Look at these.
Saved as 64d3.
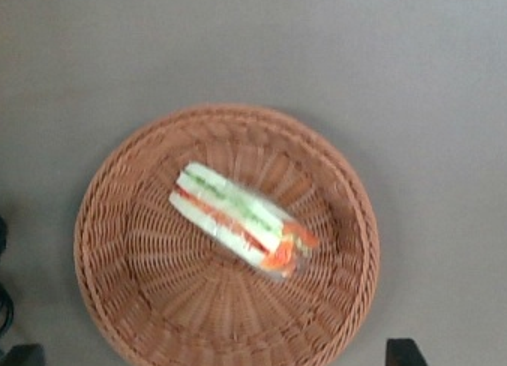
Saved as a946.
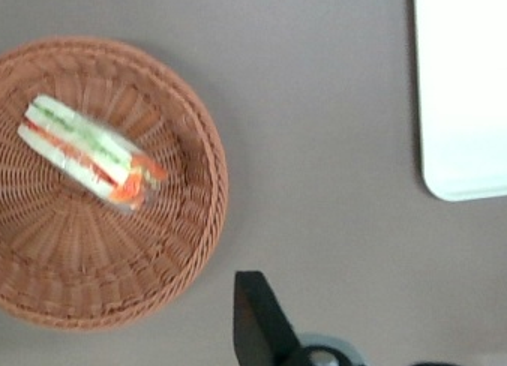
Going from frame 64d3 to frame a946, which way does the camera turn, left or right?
right
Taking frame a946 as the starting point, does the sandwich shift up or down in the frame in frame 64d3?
down
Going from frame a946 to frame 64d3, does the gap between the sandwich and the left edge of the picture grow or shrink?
grow
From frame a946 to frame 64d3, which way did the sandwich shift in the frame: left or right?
right
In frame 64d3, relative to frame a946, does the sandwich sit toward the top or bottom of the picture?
bottom
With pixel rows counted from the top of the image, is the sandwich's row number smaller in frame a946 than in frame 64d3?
yes
